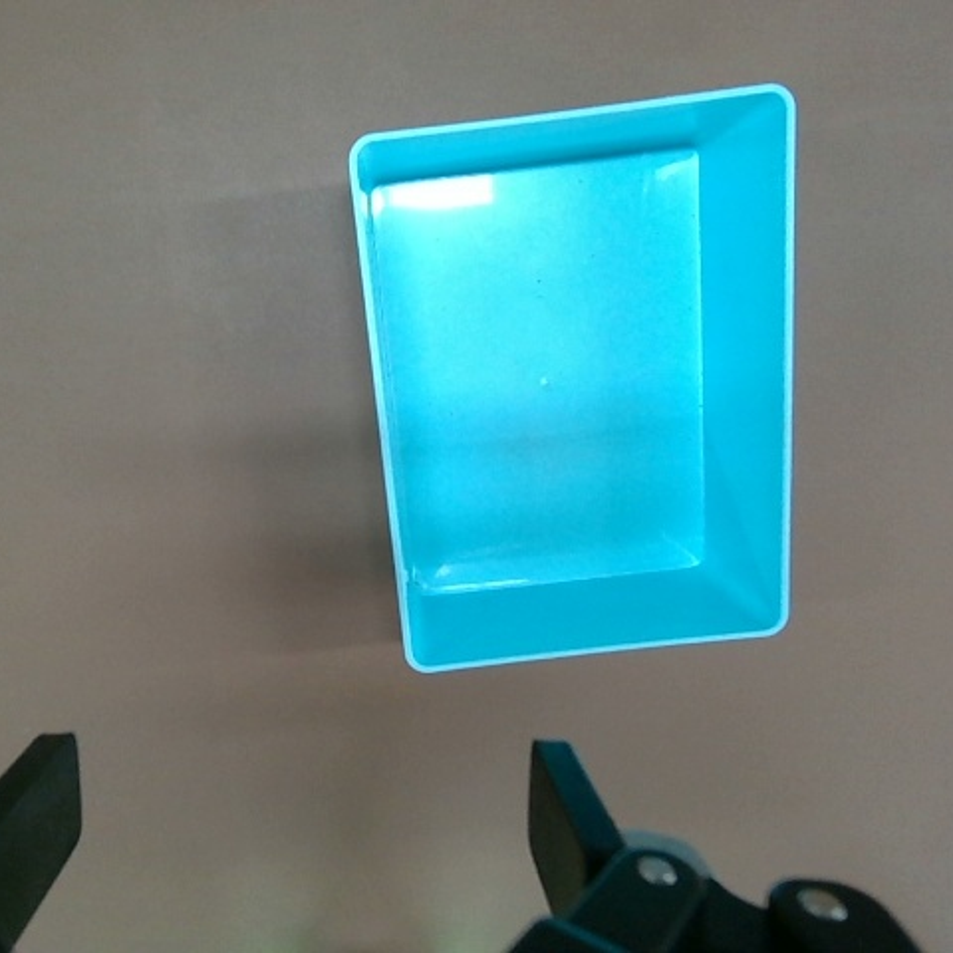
**The blue box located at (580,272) sits on which side of the fingers, left or right? Return JSON.**
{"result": "right"}

**Advance the TCP 0.2m along its approach direction: would it remain short of the blue box? Return JSON.**
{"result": true}

**Which vertical way does the arm shift, in its camera's picture, to aim straight at the blue box? Return JSON.**
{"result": "up"}

